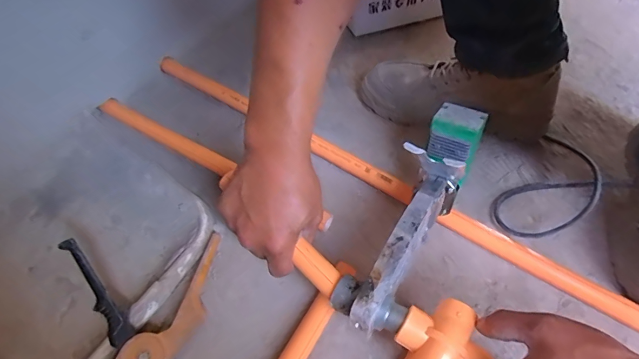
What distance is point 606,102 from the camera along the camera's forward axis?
64.7 cm

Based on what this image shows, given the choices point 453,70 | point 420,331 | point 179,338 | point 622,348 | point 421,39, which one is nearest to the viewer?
point 622,348

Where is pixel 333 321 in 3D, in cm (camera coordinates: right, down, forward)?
(1.7, 16.4, 45.8)

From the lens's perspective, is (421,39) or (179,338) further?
(421,39)

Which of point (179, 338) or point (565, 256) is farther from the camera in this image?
point (565, 256)

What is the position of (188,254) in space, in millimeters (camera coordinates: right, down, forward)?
(-160, 92, 483)

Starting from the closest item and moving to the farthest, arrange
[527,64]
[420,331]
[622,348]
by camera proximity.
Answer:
[622,348]
[420,331]
[527,64]

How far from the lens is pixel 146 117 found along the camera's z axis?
0.634 metres

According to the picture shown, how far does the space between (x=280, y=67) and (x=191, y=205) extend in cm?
27.1

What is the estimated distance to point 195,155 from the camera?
0.585m

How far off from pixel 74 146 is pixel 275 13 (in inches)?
17.01

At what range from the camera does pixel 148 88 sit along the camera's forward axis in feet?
2.287

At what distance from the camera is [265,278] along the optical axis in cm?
48.6

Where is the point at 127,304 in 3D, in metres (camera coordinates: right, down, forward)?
(-0.227, 0.148, 0.469)

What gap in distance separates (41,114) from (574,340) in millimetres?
712

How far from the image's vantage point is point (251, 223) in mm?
362

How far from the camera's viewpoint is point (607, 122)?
1.989ft

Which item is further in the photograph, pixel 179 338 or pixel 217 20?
pixel 217 20

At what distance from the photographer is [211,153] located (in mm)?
589

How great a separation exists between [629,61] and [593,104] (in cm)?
14.9

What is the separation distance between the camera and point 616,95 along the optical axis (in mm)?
653

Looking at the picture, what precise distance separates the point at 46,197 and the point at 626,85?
36.34 inches

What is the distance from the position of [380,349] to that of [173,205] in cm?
32.0
